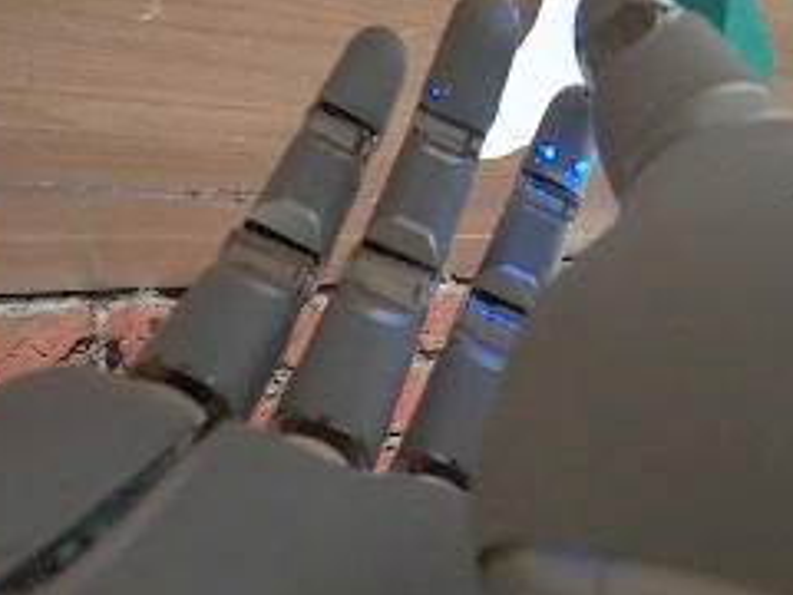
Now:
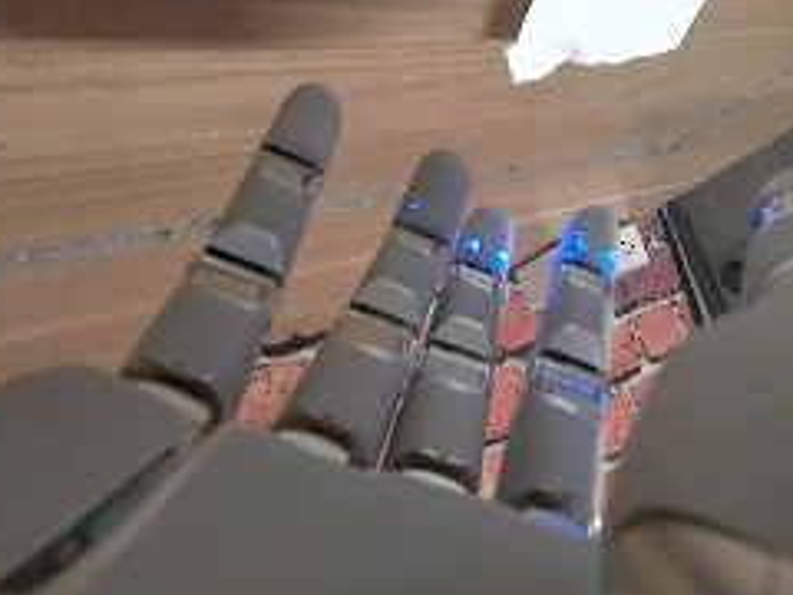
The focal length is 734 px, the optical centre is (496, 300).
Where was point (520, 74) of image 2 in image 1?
[487, 147]
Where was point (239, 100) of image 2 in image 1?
[251, 124]
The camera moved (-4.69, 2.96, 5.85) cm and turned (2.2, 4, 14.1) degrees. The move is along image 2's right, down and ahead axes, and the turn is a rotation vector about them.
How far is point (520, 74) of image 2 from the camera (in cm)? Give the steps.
Match in image 1: (487, 147)
Lens distortion: small, but non-square pixels can throw off triangulation
Estimated depth ~ 25.5 cm
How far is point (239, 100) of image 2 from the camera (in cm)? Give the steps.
Match in image 1: (251, 124)
Lens distortion: small, but non-square pixels can throw off triangulation
Estimated depth ~ 22.1 cm
